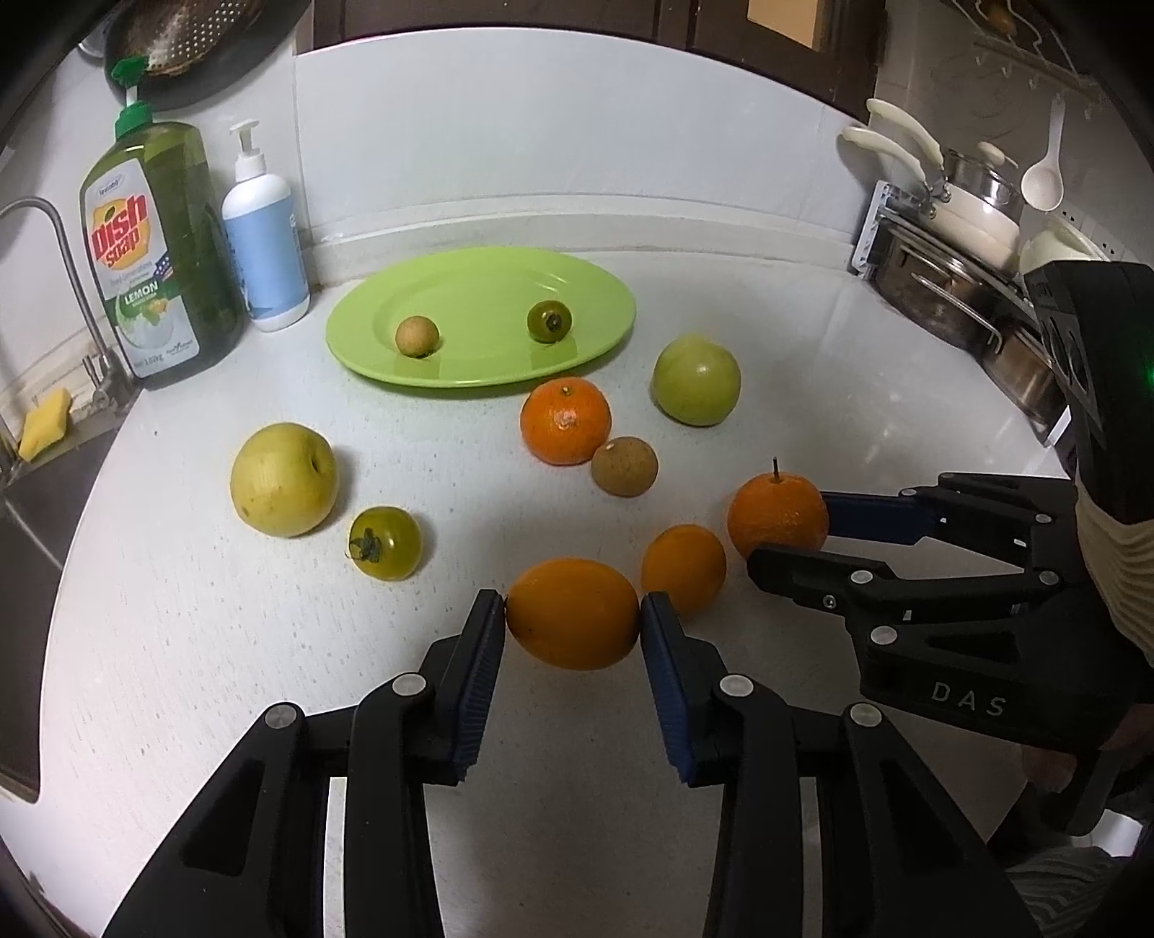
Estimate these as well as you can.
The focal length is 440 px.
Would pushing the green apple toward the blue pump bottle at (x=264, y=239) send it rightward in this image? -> No
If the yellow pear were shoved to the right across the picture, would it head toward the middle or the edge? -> The middle
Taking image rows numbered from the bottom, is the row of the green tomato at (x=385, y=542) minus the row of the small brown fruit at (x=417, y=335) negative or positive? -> Negative
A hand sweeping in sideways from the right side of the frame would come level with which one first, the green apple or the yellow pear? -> The green apple
